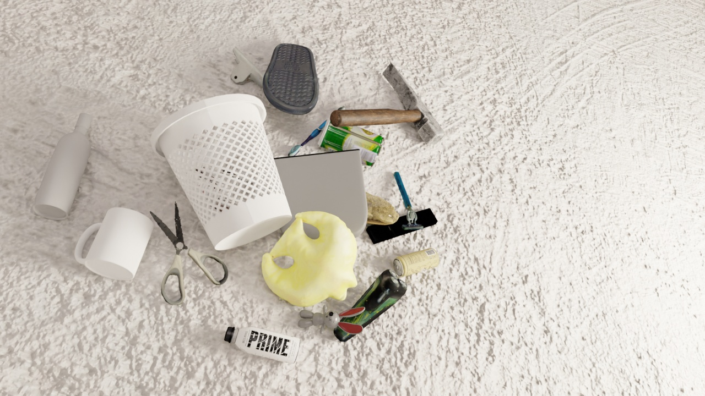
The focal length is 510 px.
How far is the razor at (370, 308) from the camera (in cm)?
86.0
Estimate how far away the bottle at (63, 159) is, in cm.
84.4
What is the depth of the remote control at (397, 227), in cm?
98.9
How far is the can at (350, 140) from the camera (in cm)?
102.3
